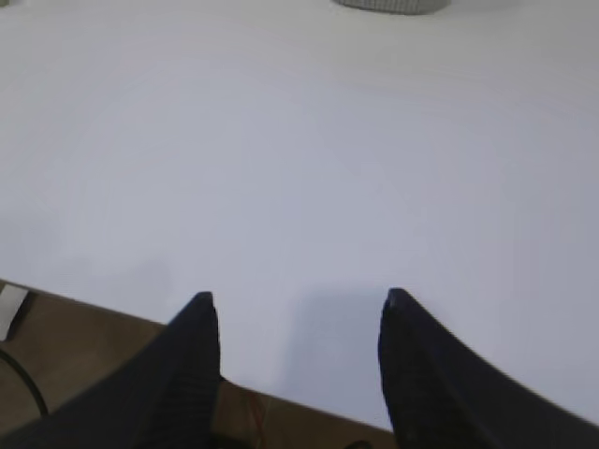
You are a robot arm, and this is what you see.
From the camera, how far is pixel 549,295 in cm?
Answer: 32.3
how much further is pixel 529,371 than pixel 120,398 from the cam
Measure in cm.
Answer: 22.8
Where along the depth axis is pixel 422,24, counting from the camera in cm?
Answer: 44.5
